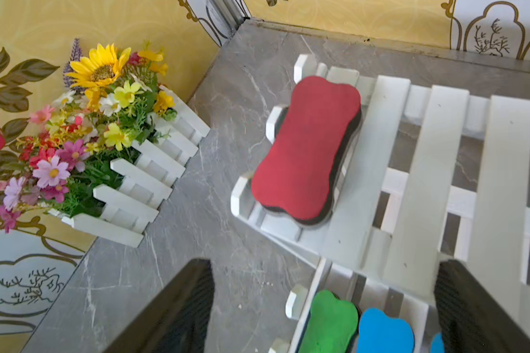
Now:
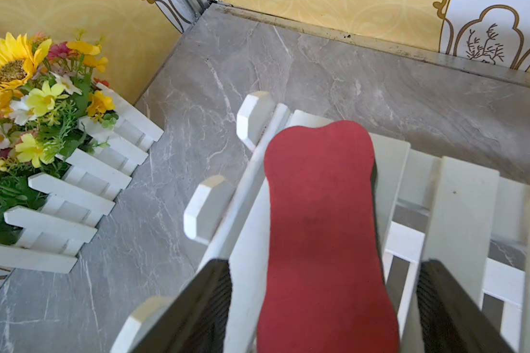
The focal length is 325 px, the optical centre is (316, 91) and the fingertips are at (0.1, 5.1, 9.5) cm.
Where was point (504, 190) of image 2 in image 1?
[472, 103]
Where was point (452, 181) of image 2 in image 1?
[437, 100]
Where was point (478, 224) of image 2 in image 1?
[454, 123]
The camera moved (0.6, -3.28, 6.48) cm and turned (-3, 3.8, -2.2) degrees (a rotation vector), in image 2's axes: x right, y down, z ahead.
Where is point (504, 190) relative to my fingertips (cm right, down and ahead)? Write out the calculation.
Same point in image 1: (472, 103)
Lens distortion: small
With the camera's turn undone = (472, 103) rotated by (3, -3.8, 2.2) degrees = (446, 91)
Shift in y = 91 - 190 = -99 px
Pixels from centre = 91 - 91 = 0 px
Depth = (focal length * move down - pixels from centre * move ahead) / shift = (325 * (-3.28) - 0 * 6.48) / (-99) = (-1066 - 0) / (-99) = -1066 / (-99) = 10.8 cm
Right of the camera ~ 6.2 cm
Down from the camera ~ 3.1 cm
From the fingertips = (right, down, depth) - fingertips = (6.2, 3.1, 10.8) - (0.1, 5.1, 9.5) = (6.1, -2.0, 1.3) cm
Would the fingertips close on that exact spot? no
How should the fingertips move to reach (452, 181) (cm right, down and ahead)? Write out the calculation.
Same point in image 1: (437, 100)
Lens distortion: small
With the camera's turn undone = (437, 100) rotated by (3, -3.8, 2.2) degrees = (413, 87)
Shift in y = 87 - 181 = -94 px
Pixels from centre = 87 - 91 = -4 px
Depth = (focal length * move down - pixels from centre * move ahead) / shift = (325 * (-3.28) - (-4) * 6.48) / (-94) = (-1066 - (-25.92)) / (-94) = -1040.08 / (-94) = 11.1 cm
Right of the camera ~ 4.6 cm
Down from the camera ~ 2.8 cm
From the fingertips = (right, down, depth) - fingertips = (4.6, 2.8, 11.1) - (0.1, 5.1, 9.5) = (4.5, -2.3, 1.6) cm
Would the fingertips close on that exact spot? no
